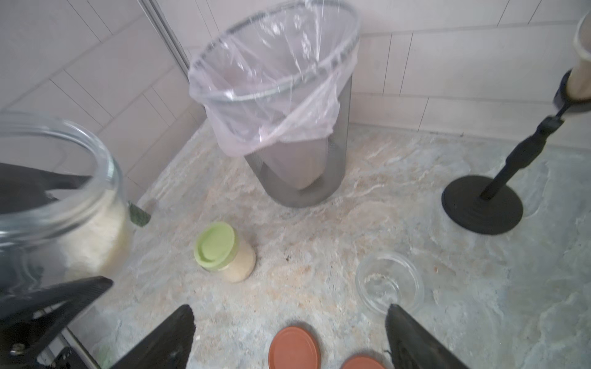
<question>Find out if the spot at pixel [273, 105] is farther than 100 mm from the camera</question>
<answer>Yes.</answer>
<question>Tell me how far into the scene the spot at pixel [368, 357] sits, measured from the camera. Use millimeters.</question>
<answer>310 mm.</answer>
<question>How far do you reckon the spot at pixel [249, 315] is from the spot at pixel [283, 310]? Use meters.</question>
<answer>0.066 m.</answer>
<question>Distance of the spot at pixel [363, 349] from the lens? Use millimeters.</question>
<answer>320 mm.</answer>
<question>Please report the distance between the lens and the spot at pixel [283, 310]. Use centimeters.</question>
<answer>37.7 cm.</answer>
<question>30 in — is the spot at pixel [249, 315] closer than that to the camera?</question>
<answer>Yes.</answer>
